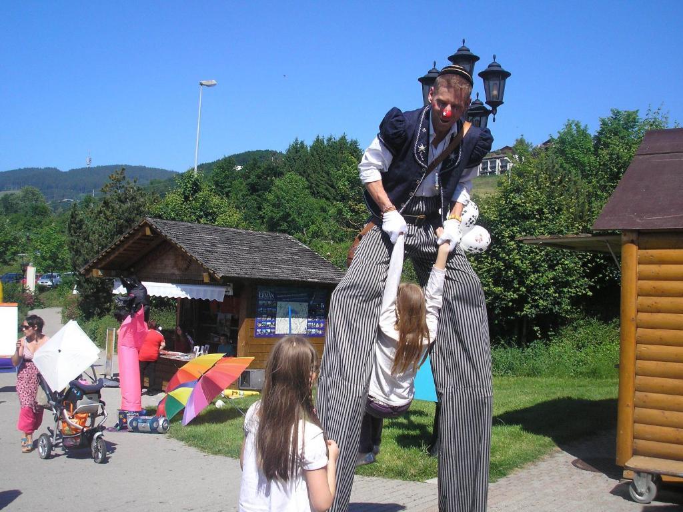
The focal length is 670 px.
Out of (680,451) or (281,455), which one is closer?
(281,455)

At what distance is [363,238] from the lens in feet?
10.4

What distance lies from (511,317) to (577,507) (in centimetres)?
1166

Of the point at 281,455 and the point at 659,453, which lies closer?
the point at 281,455

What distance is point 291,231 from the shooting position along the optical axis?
42.6 m

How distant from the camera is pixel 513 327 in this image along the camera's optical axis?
17938mm

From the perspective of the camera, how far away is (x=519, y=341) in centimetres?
1773

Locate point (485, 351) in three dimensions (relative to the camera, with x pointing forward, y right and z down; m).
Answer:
(3.07, 0.66, 0.43)

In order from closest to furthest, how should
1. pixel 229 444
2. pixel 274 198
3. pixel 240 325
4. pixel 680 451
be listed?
pixel 680 451, pixel 229 444, pixel 240 325, pixel 274 198

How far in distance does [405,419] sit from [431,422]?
350 mm

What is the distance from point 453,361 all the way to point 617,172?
22.6 meters

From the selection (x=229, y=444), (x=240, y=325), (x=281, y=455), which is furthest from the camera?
(x=240, y=325)

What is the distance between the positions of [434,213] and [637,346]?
381 cm

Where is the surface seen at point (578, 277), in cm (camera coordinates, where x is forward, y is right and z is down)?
(1633, 576, 51)

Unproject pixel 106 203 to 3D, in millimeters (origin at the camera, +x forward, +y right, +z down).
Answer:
(24562, -8593, -1938)

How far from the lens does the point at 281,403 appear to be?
2752 millimetres

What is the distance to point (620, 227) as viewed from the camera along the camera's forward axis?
19.7 feet

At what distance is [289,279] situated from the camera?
43.3 ft

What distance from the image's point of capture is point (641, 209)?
20.0 feet

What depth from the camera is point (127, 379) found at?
969cm

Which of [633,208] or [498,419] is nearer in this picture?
[633,208]

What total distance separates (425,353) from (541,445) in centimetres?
483

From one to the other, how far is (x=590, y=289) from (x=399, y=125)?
657 inches
